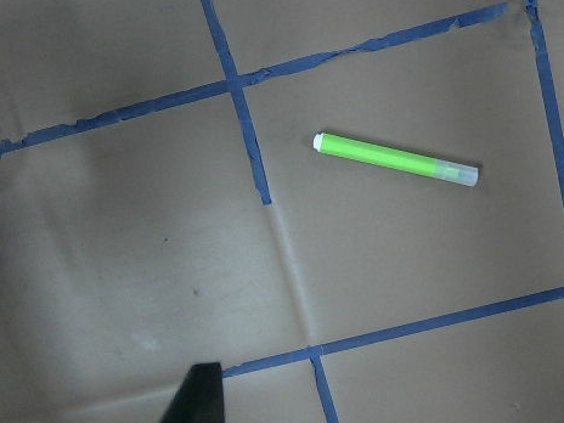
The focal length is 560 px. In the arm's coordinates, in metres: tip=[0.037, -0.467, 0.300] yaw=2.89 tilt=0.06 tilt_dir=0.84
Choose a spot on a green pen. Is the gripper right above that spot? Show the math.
Green pen: pixel (396, 157)
Going straight down, the gripper lands at: (375, 187)
Offset right in the picture: about 0.017 m
Offset up in the picture: about 0.026 m
Picture right, in the arm's axes = (cos(yaw), sin(yaw)) = (cos(2.89), sin(2.89)) = (-0.969, 0.249)
Picture up, in the arm's axes = (-sin(yaw), cos(yaw)) = (-0.249, -0.969)
Move = offset right * picture right + offset up * picture up = 0.017 * (-0.969, 0.249) + 0.026 * (-0.249, -0.969) = (-0.023, -0.021) m
Target = tip + move = (0.037, -0.467) + (-0.023, -0.021) = (0.014, -0.488) m
Distance to move = sqrt((-0.023)^2 + (-0.021)^2) = 0.031 m
Lined up (within 0.02 m)? 0.031 >= 0.02, so no
